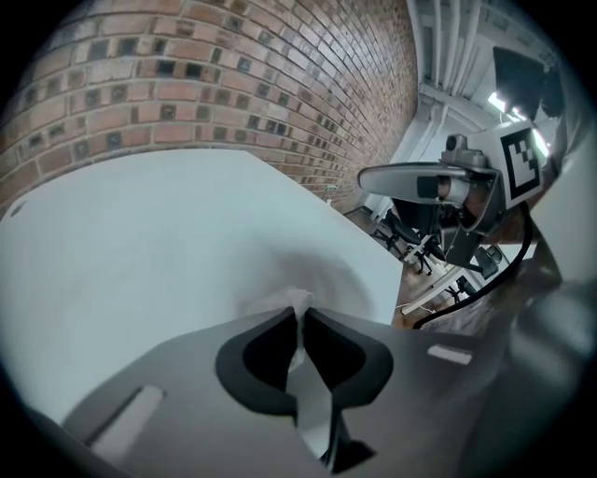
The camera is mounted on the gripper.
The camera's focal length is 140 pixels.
> How long would a straight line from pixel x=326, y=257 to the crumpled white tissue near x=291, y=302 be?
Around 89 mm
> Camera-wise, the crumpled white tissue near x=291, y=302 or pixel x=402, y=299, which is closer?
The crumpled white tissue near x=291, y=302
> How far does pixel x=205, y=248 lie from the point of view of this shot?
Around 125 mm
> Check which of pixel x=361, y=139 and pixel x=326, y=257 is farther from the camera.
Pixel x=361, y=139
> Need to know the nearer one: pixel x=337, y=246 or pixel x=272, y=124.
Pixel x=337, y=246
> Any idea how far pixel x=402, y=299 is from pixel x=361, y=139?
Around 1697 mm
> Quick one: depth of pixel x=390, y=173?
Around 108 mm
